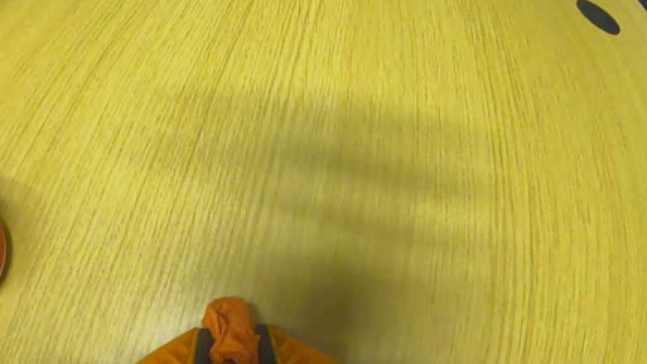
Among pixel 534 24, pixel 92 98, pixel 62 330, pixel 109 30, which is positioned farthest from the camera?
pixel 534 24

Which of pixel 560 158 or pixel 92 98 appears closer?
pixel 92 98

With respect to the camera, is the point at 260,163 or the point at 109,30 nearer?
the point at 260,163

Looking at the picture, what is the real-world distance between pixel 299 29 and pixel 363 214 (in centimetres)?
13.4

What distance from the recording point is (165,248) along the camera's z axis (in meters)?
0.16

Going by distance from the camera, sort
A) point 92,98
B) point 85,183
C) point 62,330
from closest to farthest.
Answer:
point 62,330
point 85,183
point 92,98

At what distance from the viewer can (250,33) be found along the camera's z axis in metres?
0.22

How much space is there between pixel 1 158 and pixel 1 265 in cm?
7.2

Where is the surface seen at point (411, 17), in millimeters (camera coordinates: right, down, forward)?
(65, -124, 248)

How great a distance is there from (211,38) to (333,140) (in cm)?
10.3

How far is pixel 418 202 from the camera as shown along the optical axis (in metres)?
0.19

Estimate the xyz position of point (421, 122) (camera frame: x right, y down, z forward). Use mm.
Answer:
(53, -34, 208)

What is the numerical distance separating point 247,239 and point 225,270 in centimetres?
1.8

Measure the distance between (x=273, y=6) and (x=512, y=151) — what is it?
0.583 feet

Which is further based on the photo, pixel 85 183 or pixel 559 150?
pixel 559 150

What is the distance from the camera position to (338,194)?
0.18 metres

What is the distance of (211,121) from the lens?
0.626 ft

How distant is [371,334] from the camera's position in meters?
0.16

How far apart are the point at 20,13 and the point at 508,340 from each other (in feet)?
1.28

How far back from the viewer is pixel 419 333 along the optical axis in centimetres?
15.9

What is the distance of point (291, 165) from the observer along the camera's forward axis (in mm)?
186

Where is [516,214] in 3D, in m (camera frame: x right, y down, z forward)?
(0.101, 0.020, 0.191)

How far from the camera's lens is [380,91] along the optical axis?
0.699ft
